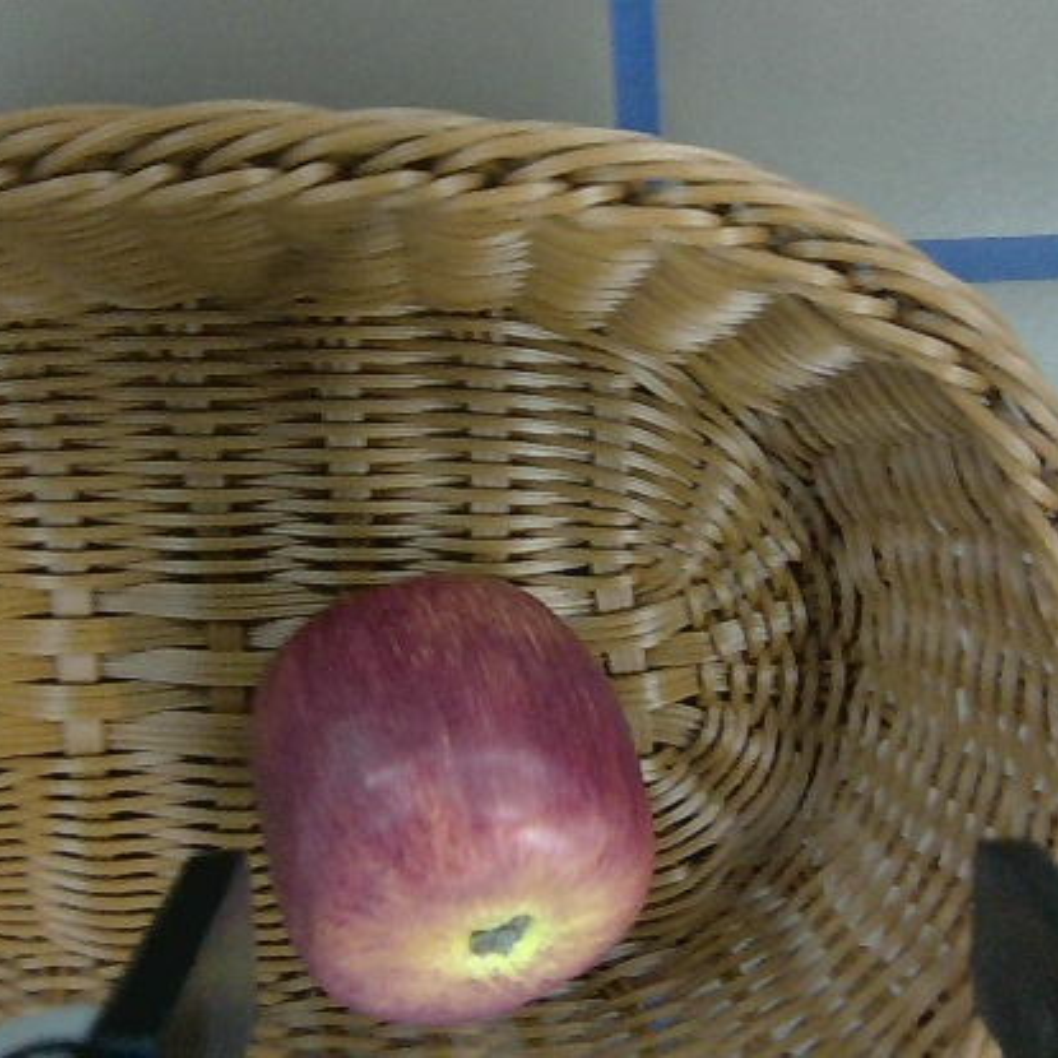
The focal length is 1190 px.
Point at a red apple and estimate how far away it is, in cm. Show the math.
Pixel: (457, 829)
Edge pixels: (265, 845), (633, 752)
Size in pixels = √((633 − 265)² + (845 − 752)²) = 380 px
Real size ≈ 7.4 cm
Distance = focal length × real size ÷ size in pixels = 1190 × 7.4 ÷ 380 = 23.2 cm
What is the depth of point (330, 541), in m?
0.265
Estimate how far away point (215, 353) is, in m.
0.257
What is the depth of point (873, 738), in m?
0.267
